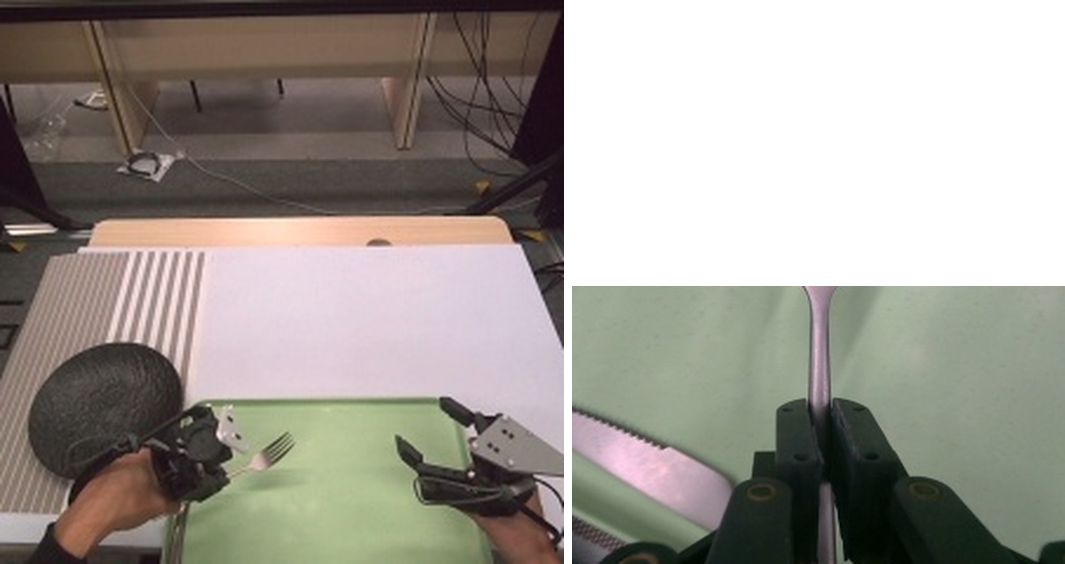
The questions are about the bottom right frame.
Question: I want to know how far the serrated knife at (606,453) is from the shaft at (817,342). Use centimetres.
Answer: Approximately 9.2 cm.

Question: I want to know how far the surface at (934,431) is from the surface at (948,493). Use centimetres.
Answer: Approximately 7.5 cm.

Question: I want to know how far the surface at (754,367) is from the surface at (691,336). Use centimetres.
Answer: Approximately 2.6 cm.

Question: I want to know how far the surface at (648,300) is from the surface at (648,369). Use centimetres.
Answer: Approximately 2.6 cm.

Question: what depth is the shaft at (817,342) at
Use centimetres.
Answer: Depth: 10.0 cm.

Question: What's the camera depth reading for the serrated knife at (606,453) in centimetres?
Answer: Roughly 13.6 cm.

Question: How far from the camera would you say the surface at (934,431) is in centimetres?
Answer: 14.3 cm, roughly.

